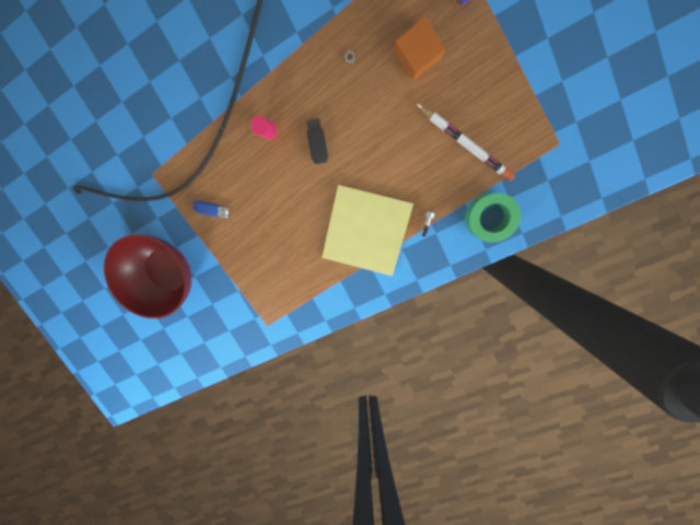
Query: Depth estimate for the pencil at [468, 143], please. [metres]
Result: 0.313
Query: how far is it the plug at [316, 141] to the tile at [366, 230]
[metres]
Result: 0.114
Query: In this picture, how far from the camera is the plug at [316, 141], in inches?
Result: 12.8
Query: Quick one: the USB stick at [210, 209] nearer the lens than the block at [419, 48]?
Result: nope
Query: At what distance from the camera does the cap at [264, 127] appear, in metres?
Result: 0.310
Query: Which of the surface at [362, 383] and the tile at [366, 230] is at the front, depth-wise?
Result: tile at [366, 230]
